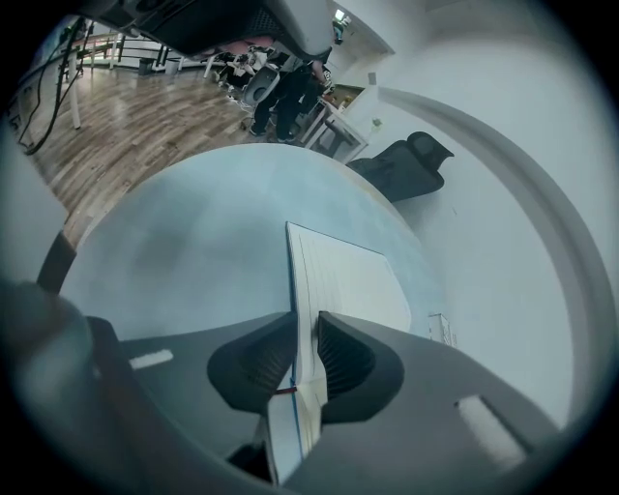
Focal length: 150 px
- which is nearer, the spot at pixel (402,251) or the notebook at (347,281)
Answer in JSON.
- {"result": "notebook at (347,281)"}
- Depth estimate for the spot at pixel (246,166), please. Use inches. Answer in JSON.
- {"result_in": 6.4}
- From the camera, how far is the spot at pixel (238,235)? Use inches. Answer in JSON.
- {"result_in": 4.8}
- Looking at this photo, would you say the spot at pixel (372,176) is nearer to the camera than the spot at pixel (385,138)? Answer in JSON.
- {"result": true}
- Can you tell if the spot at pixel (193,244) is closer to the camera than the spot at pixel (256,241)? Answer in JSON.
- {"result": true}
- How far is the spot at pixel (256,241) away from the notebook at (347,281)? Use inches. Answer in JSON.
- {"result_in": 4.6}
